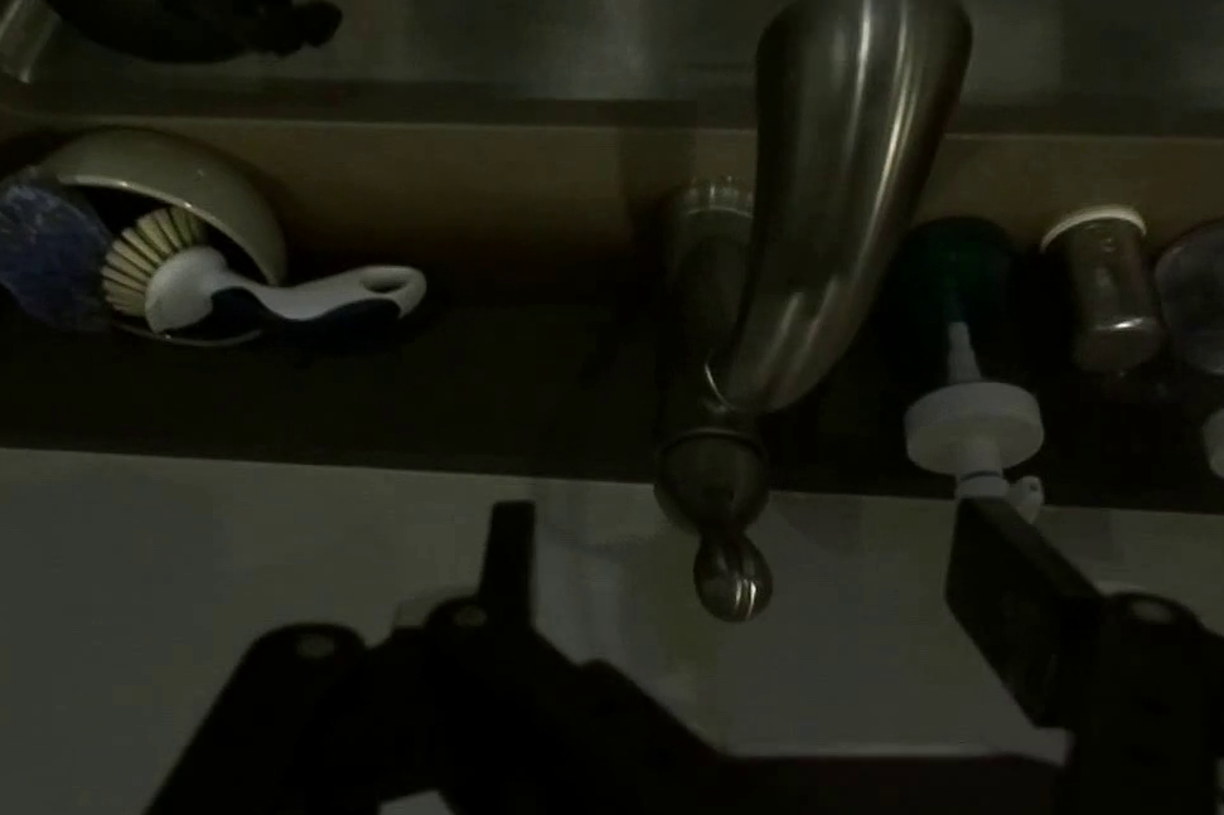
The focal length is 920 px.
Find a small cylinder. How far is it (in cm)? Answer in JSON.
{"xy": [1117, 302], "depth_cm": 41.5}
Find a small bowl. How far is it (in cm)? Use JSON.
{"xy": [192, 179], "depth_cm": 44.0}
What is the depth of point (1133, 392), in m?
0.48
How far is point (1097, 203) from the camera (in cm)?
43.4
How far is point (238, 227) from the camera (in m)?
0.45
